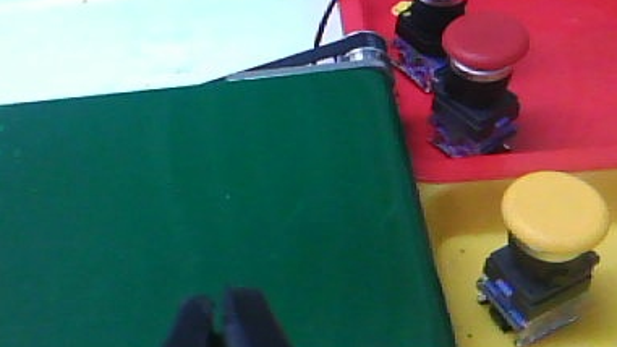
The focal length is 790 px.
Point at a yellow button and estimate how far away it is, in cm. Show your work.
Position in the image: (554, 213)
Opposite edges: (520, 178), (590, 248)
Apparent span = √((590 - 520)² + (248 - 178)²) = 99 px
True span ≈ 3.5 cm
Depth = focal length · true span / apparent span = 790 · 3.5 / 99 = 27.9 cm
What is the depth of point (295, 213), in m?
0.324
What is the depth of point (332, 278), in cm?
30.0
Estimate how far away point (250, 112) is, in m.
0.365
